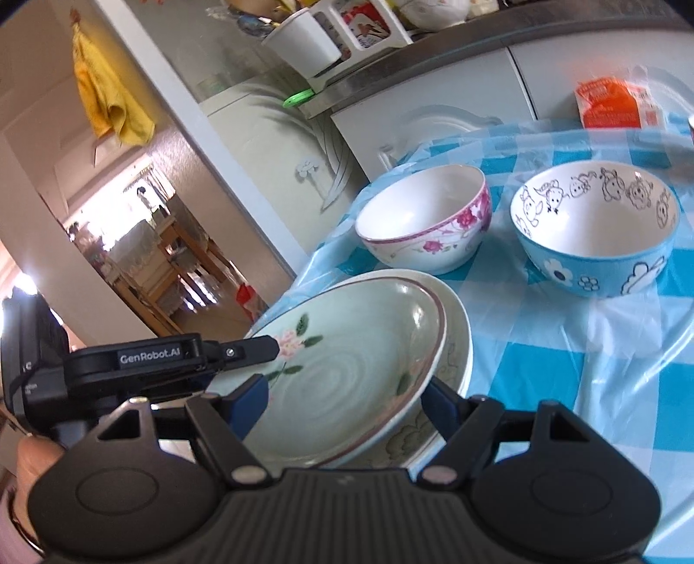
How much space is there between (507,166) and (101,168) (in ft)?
16.09

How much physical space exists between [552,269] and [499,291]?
7.3 cm

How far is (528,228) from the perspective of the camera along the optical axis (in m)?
0.19

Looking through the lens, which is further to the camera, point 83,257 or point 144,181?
point 144,181

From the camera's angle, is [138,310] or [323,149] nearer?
[323,149]

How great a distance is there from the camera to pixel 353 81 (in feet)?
1.58

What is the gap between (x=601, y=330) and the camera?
0.15m

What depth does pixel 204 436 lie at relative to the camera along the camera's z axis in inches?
2.67

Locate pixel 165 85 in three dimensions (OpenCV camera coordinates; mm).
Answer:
(-313, -382, 405)

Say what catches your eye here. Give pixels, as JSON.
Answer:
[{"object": "glazed green plate", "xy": [343, 369]}]

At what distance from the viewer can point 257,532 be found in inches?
1.59

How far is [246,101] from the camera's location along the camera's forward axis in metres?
0.56

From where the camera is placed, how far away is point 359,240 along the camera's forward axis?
37.1cm

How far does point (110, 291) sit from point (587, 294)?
2.38 metres

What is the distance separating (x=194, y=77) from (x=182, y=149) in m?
0.16

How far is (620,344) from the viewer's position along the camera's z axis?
0.14 m

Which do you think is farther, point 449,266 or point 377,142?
point 377,142

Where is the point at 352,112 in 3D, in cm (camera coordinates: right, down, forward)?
(1.4, -37.5, 55.7)
